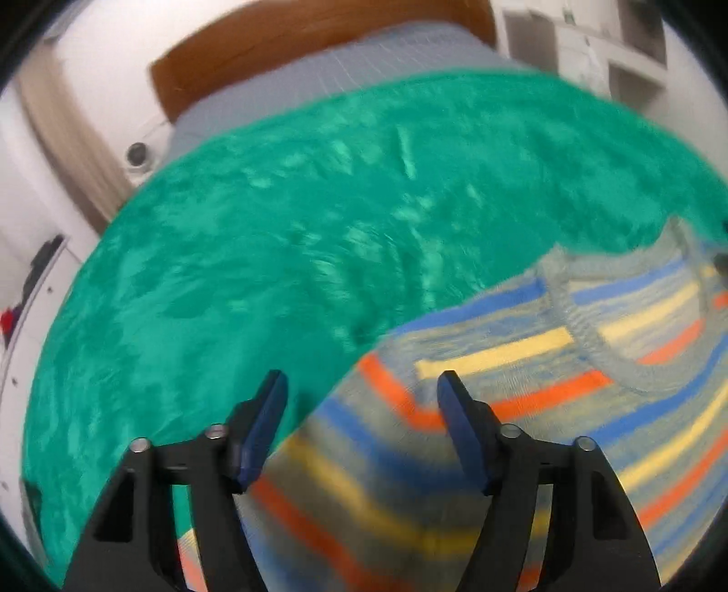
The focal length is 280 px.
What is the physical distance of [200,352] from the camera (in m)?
0.16

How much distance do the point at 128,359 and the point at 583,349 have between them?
0.32 meters

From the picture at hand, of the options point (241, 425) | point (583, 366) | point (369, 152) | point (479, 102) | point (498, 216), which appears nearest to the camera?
point (241, 425)

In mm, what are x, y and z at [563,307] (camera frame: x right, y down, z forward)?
(109, 3, 122)

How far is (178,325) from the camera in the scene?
187 mm

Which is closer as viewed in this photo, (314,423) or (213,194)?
(314,423)

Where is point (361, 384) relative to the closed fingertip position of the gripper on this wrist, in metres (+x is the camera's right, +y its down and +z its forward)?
(0.001, 0.004, -0.002)

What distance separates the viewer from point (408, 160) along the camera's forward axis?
24.7cm

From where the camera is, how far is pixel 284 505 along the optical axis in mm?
100

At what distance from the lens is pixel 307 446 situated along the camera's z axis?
11.5cm

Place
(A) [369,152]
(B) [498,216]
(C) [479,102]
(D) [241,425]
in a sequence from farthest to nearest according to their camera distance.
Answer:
(C) [479,102] → (A) [369,152] → (B) [498,216] → (D) [241,425]

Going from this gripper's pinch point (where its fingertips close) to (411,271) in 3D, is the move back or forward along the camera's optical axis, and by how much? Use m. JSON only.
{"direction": "forward", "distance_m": 0.033}

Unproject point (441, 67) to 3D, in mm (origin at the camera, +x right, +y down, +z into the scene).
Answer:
(237, -679, 582)

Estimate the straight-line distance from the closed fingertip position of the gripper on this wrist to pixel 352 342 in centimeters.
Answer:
1.9

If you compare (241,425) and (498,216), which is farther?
(498,216)

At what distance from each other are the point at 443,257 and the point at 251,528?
18.3 centimetres

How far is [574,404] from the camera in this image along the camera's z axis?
0.305 feet

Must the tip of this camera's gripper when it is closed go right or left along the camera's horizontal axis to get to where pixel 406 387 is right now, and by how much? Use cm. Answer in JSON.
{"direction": "right", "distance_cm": 2.1}

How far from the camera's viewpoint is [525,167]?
20.3 cm

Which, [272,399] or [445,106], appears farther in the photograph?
[445,106]

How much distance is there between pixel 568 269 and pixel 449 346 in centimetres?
9.1

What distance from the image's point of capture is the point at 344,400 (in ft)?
0.41

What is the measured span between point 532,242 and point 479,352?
0.285 ft

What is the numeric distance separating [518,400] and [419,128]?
12.63 inches

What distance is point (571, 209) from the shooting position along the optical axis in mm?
160

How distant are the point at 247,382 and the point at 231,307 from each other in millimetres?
63

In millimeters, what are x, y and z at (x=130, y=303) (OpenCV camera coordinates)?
(-249, 2, 232)
